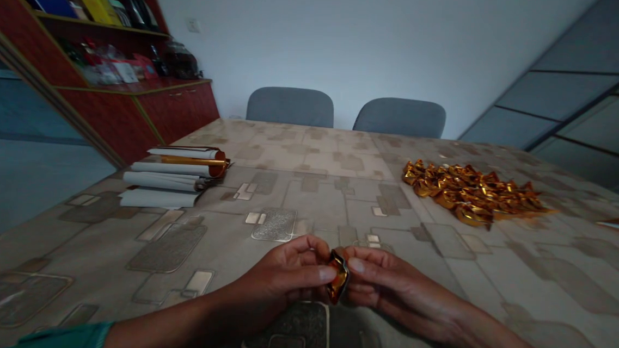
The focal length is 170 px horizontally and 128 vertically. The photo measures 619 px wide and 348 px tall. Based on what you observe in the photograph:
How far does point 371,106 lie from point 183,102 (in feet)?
4.30

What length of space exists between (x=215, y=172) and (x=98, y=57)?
1386 mm

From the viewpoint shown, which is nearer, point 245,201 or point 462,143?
point 245,201

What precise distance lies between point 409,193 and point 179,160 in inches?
21.22

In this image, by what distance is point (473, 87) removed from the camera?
1.36 meters

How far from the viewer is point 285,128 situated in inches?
26.66

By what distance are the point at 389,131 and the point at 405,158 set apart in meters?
0.28

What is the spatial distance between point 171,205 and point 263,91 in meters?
0.66

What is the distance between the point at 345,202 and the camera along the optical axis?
1.212 ft

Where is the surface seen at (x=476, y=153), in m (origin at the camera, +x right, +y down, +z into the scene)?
(0.633, -0.106, 0.643)

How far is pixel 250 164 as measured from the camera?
0.46m

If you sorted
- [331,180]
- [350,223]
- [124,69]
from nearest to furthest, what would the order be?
[350,223] < [331,180] < [124,69]

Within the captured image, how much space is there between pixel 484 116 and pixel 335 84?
1.42m

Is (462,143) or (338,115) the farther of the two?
(338,115)

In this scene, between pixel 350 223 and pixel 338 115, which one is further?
pixel 338 115

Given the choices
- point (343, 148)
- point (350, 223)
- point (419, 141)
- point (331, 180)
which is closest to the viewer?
point (350, 223)

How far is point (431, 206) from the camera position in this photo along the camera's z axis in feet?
1.26

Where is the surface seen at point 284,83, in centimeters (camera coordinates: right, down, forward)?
(-23.7, -115.9, 155.5)

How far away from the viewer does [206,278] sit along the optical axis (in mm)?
234

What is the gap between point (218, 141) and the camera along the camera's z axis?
53.8 cm

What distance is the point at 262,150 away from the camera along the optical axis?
0.52 metres

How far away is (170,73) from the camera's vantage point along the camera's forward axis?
1.29m

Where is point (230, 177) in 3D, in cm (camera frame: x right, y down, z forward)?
(-18.4, 1.0, 40.3)
